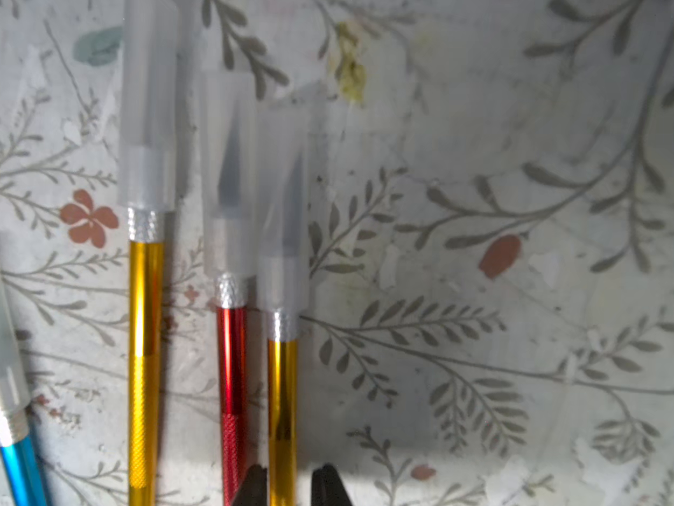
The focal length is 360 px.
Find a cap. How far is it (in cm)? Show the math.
Position in the image: (144, 148)
Edges: (121, 96), (175, 97)
Size in the image = sqrt((175 - 121)^2 + (97 - 96)^2) = 54 px
Real size ≈ 1.1 cm
Depth = focal length * real size / size in the image = 360 * 1.1 / 54 = 7.3 cm
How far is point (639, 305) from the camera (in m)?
0.09
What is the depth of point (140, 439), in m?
0.10
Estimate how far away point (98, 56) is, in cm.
8.2
